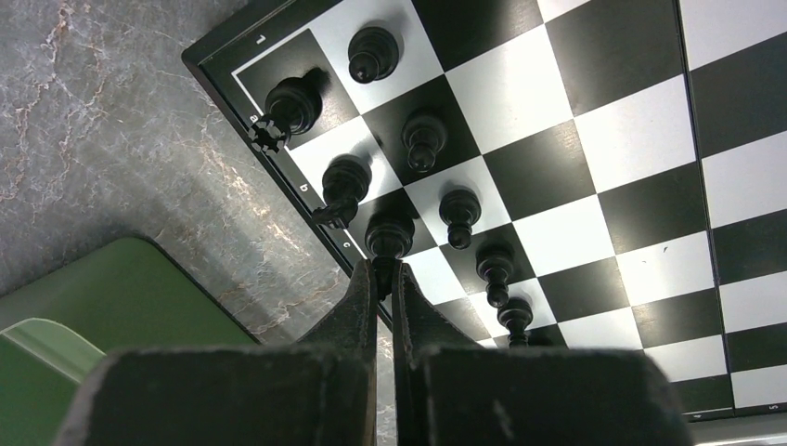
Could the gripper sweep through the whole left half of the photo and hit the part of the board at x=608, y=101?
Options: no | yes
no
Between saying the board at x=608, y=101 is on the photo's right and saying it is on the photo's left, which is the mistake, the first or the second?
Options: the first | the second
the second
